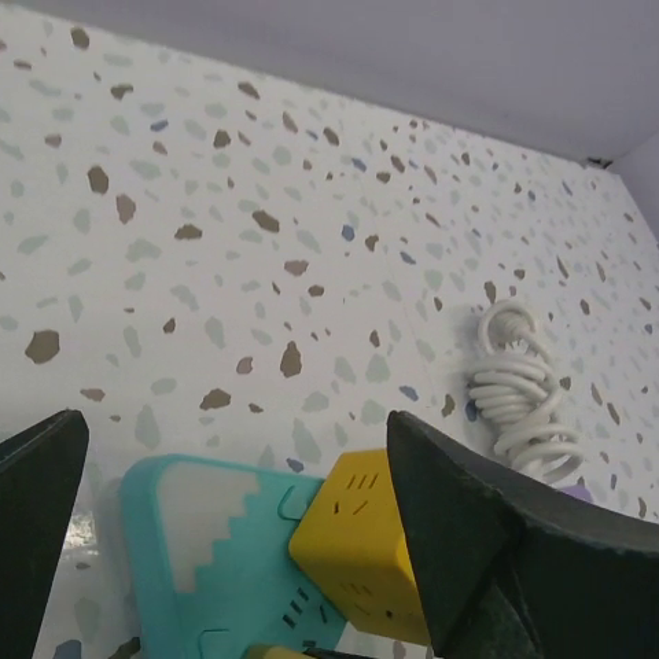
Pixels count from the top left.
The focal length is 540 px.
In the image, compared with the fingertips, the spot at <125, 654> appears lower.
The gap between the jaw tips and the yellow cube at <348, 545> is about 9.2 centimetres.
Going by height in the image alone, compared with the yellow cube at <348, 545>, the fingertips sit higher.
